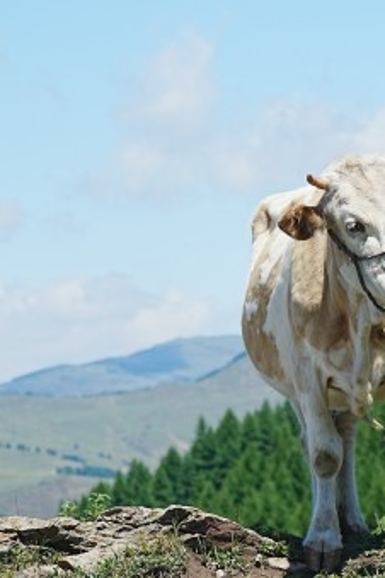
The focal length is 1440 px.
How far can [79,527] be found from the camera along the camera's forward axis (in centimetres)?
1712

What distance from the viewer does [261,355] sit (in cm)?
1791

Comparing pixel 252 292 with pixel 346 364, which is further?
pixel 252 292

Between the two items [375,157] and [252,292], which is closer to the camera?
[375,157]

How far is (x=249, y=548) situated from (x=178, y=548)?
2.82 ft

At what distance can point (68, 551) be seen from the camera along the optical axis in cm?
1681

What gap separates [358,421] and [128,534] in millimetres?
3015

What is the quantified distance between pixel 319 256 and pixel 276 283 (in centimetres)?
143

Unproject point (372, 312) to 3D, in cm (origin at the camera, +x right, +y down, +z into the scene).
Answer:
(181, 24, 1442)

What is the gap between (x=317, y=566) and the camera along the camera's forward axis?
15265mm

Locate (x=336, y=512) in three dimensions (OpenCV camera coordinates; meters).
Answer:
(1.56, 2.41, 15.59)

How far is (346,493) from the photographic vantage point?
17.0m

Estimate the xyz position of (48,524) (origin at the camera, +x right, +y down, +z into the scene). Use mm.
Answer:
(-1666, 2729, 16916)

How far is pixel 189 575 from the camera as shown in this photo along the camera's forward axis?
600 inches

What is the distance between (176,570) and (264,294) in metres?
3.69

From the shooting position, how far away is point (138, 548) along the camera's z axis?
1596 centimetres

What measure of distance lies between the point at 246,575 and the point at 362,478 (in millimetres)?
63854

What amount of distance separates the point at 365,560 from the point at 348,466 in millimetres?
2504

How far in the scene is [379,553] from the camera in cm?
1477

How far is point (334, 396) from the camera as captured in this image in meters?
15.5
